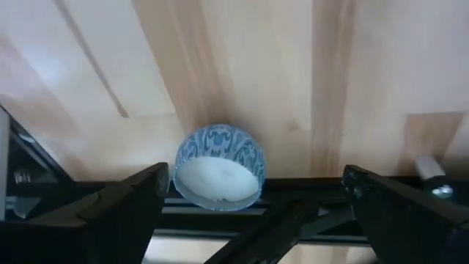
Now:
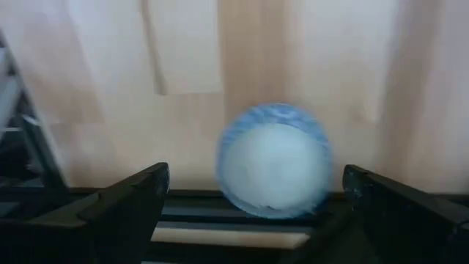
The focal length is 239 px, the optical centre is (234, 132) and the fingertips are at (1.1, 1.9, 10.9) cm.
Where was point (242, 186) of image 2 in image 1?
[199, 185]
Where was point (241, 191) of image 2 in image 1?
[197, 188]
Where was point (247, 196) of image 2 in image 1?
[203, 192]
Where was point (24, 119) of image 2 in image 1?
[23, 139]
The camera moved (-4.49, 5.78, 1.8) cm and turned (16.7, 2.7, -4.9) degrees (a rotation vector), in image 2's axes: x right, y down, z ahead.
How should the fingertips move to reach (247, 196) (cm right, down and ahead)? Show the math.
Same point in image 1: (203, 192)
Lens distortion: small
Without the rotation = (203, 192) rotated by (-16.7, -2.7, 4.9) degrees = (178, 271)
Disparity in y = 271 - 196 = 75 px
Pixels from centre = 271 - 132 = 139 px
Depth = (focal length × move down - pixels from centre × move ahead) / disparity = (239 × 5.78 - 139 × 1.8) / 75 = (1381.42 - 250.2) / 75 = 1131.22 / 75 = 15.1 cm
Right of the camera = (x - centre x) × depth / focal length = (247 - 234) × 15.1 / 239 = 0.8 cm
Down from the camera = (y - centre y) × depth / focal length = (196 - 132) × 15.1 / 239 = 4.0 cm
From the fingertips = (right, down, depth) - fingertips = (0.8, 4.0, 15.1) - (1.1, 1.9, 10.9) = (-0.3, 2.1, 4.2) cm
If I closed now, would that point be between the fingertips? no
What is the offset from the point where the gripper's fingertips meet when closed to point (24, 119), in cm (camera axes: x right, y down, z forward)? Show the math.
Same point in image 1: (23, 139)
Lens distortion: small
Without the rotation = (23, 139) rotated by (-16.7, -2.7, 4.9) degrees = (-11, 193)
Disparity in y = 193 - 119 = 74 px
Pixels from centre = 193 - 132 = 61 px
Depth = (focal length × move down - pixels from centre × move ahead) / disparity = (239 × 5.78 - 61 × 1.8) / 74 = (1381.42 - 109.8) / 74 = 1271.62 / 74 = 17.2 cm
Right of the camera ≈ -15.3 cm
Down from the camera ≈ -0.9 cm
From the fingertips = (right, down, depth) - fingertips = (-15.3, -0.9, 17.2) - (1.1, 1.9, 10.9) = (-16.4, -2.8, 6.3) cm
If I closed now, would that point be between the fingertips? no
